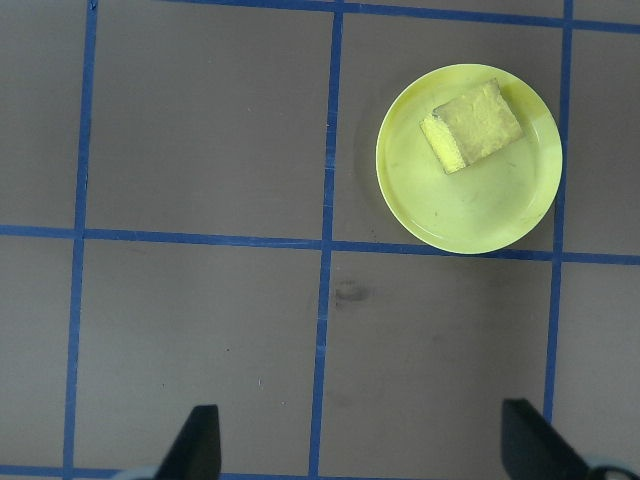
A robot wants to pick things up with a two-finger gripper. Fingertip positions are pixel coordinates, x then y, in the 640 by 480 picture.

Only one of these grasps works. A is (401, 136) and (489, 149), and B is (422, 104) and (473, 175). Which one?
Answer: B

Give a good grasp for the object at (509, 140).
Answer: [[429, 102], [506, 157]]

